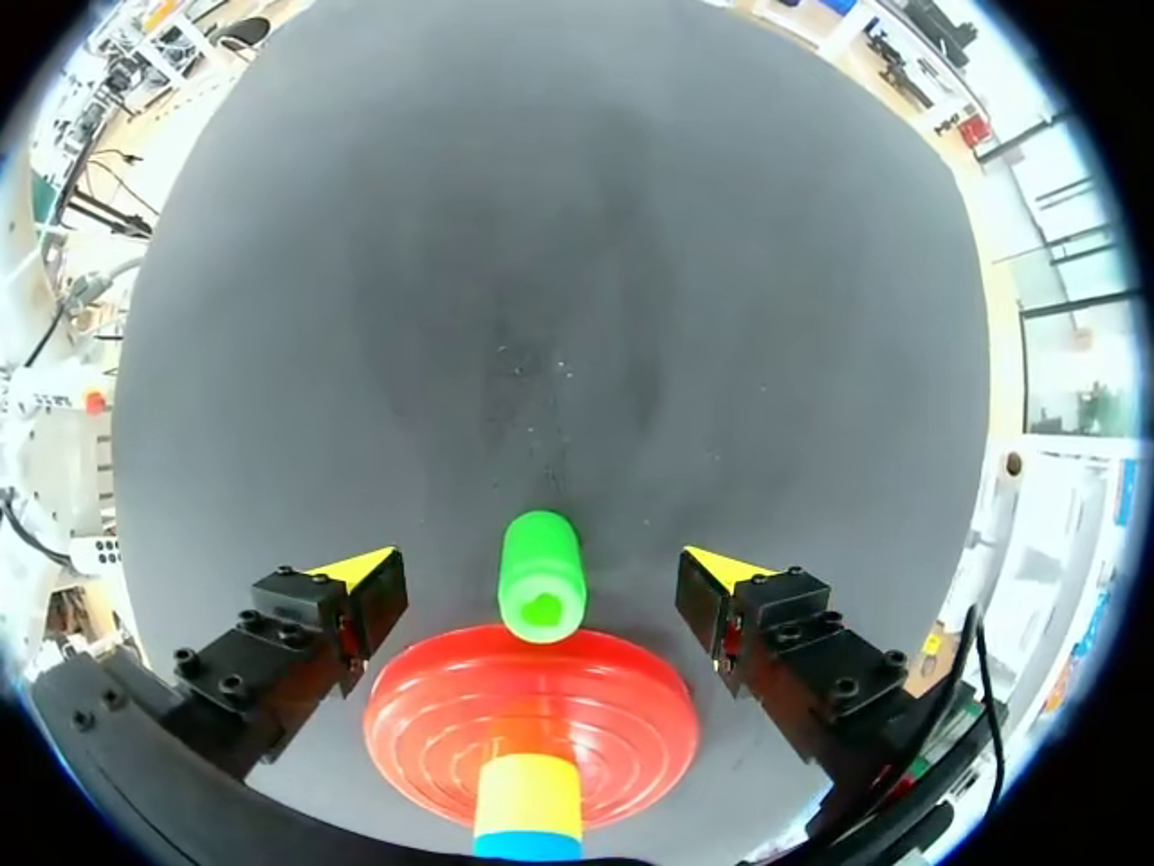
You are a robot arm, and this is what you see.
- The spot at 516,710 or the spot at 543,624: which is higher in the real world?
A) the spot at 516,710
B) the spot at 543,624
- B)
